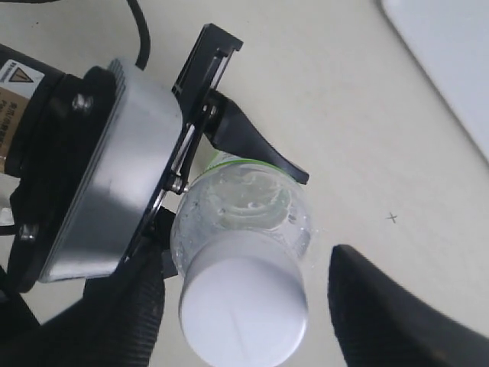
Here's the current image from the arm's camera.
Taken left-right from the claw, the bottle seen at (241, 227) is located 0.2 centimetres to the left.
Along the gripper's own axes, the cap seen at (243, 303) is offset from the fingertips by 0.2 centimetres to the left, 0.2 centimetres down and 1.1 centimetres back.
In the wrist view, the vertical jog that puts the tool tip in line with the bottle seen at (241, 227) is 0.6 centimetres up.
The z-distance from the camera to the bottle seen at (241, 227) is 13.5 centimetres.
